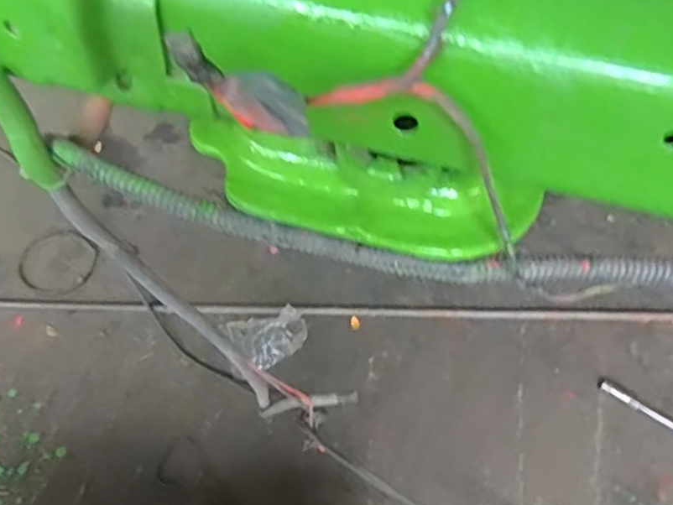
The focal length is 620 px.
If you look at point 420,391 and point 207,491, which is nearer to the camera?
point 207,491

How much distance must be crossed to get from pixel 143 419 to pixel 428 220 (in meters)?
0.568

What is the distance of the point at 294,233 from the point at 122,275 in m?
0.617

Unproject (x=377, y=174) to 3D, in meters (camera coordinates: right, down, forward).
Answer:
(0.013, -0.026, 0.223)

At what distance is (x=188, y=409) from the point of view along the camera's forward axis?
70.9 cm

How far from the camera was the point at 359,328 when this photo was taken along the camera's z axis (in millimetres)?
791

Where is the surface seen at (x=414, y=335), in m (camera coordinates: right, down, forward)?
(0.098, 0.110, 0.793)

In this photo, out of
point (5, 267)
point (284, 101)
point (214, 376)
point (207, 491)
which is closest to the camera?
point (284, 101)

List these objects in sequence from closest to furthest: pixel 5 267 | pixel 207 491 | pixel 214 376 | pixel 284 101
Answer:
pixel 284 101 → pixel 207 491 → pixel 214 376 → pixel 5 267

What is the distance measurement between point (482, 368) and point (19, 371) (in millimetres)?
569

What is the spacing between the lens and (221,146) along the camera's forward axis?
0.823ft

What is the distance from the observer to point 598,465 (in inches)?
28.05

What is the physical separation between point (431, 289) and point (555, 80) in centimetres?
66.1

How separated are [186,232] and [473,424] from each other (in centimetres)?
45.1

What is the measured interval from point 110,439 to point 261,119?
2.019 ft

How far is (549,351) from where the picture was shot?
31.19 inches

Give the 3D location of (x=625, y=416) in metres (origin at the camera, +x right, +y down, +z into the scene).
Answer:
(0.347, 0.202, 0.751)

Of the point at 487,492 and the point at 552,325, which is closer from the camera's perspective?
the point at 487,492

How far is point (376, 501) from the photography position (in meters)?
0.671

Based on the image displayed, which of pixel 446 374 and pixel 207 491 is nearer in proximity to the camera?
pixel 207 491

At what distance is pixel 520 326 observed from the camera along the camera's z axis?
0.811m

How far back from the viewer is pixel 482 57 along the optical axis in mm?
183

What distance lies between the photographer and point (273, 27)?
0.191 meters
